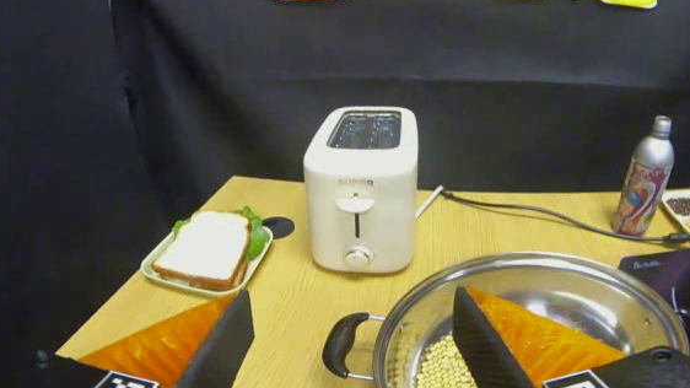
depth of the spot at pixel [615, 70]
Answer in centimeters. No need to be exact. 57 cm
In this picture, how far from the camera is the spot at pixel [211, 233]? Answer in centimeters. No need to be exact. 44 cm
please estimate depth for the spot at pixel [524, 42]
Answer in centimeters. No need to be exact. 58 cm
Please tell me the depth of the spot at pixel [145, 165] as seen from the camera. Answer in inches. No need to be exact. 30 in
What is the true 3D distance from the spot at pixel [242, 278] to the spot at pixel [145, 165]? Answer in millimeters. 496 mm
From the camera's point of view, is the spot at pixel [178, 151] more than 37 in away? nope
